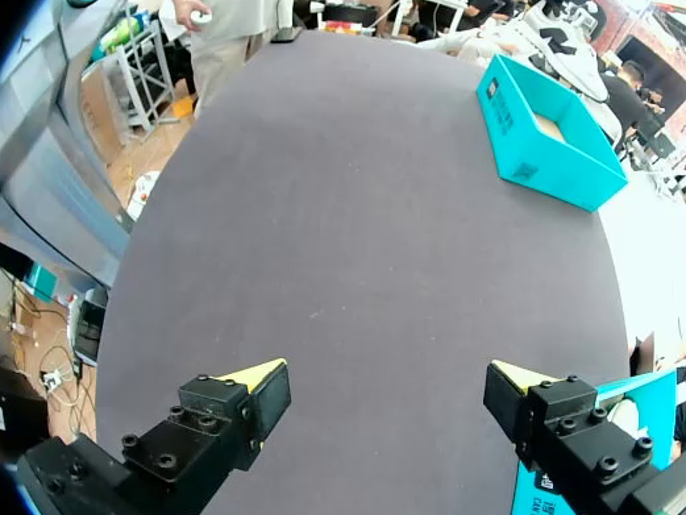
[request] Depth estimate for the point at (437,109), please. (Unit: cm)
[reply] ~54.4 cm
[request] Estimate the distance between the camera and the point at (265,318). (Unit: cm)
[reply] ~33.5 cm
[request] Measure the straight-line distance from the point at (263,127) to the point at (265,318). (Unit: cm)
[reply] ~35.9 cm
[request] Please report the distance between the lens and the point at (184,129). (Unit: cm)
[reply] ~151.2 cm
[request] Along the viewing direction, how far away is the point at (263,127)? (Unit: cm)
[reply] ~47.9 cm
